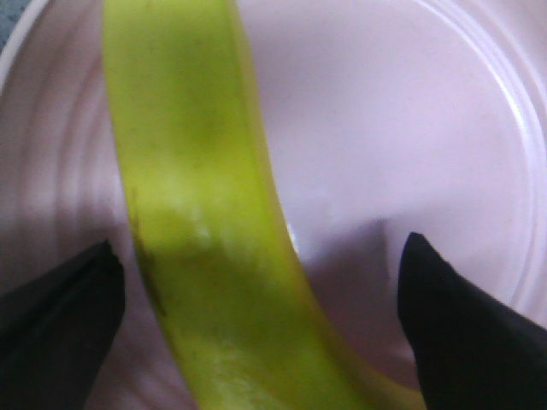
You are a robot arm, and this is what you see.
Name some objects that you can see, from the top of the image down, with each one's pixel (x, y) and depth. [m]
- pink plate: [385, 121]; 0.143 m
- yellow green banana: [241, 319]; 0.093 m

